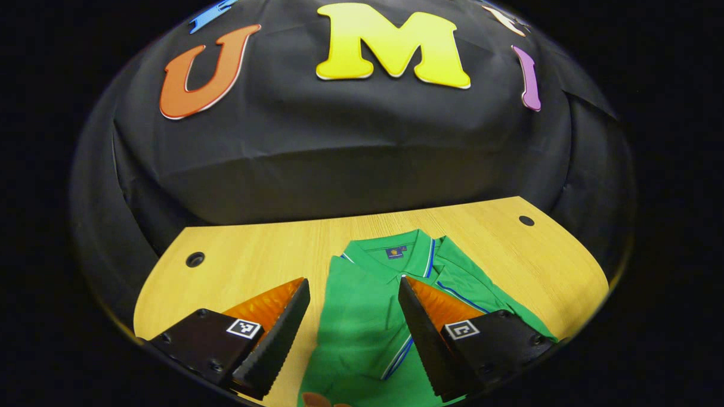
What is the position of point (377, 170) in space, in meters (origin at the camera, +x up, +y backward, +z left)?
(0.077, -0.386, -0.033)

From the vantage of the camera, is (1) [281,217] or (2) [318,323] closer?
(2) [318,323]

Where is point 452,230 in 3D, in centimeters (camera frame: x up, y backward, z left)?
(-6.6, -37.2, -19.4)

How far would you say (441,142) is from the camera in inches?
14.43

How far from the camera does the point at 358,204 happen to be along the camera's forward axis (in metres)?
0.43

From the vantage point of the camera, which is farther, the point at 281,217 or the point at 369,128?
the point at 281,217

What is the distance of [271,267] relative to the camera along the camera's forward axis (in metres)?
0.29

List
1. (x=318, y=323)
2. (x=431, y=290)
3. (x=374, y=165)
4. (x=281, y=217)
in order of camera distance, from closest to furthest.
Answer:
1. (x=431, y=290)
2. (x=318, y=323)
3. (x=374, y=165)
4. (x=281, y=217)

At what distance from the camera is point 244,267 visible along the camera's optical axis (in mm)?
281

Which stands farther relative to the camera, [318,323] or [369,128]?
[369,128]

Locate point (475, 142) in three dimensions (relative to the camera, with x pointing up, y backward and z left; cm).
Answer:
(16.4, -37.0, -26.6)

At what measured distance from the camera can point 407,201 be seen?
1.474ft

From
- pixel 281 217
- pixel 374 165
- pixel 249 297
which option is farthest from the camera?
pixel 281 217

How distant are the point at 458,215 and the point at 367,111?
33.9cm

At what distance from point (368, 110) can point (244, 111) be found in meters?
0.26

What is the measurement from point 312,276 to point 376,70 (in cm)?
43.9

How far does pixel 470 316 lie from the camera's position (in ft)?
0.26

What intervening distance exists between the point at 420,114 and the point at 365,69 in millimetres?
150

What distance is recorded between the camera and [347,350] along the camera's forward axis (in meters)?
0.15

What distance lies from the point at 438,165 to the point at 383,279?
298 millimetres

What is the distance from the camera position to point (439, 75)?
0.29m

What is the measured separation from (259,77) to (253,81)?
0.02 meters

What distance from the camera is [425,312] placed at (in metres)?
0.09
